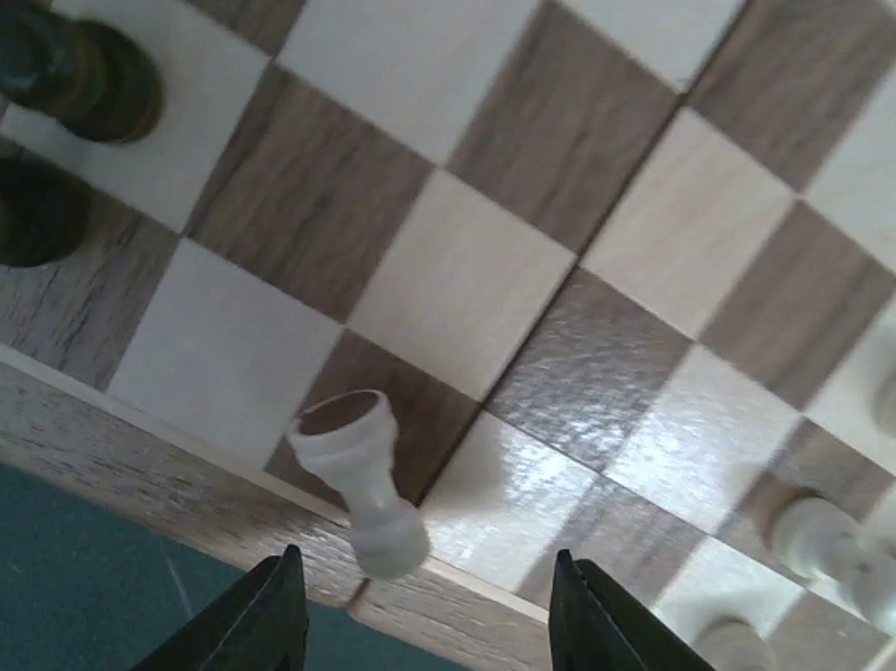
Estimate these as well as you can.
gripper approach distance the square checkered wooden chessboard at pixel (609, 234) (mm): 34
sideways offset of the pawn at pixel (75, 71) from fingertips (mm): left: 41
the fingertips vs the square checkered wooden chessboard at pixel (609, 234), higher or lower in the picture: lower
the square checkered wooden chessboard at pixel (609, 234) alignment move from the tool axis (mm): right: 30, then up: 48
